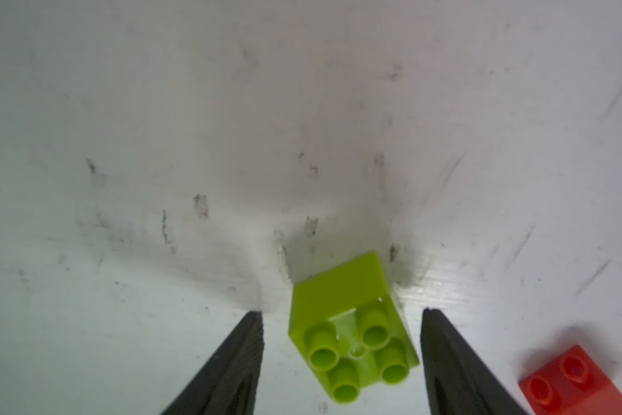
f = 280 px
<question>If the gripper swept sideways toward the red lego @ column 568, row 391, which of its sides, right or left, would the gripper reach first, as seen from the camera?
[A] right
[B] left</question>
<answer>[B] left</answer>
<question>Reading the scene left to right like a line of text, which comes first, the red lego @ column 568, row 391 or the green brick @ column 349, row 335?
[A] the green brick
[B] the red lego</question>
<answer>[A] the green brick</answer>
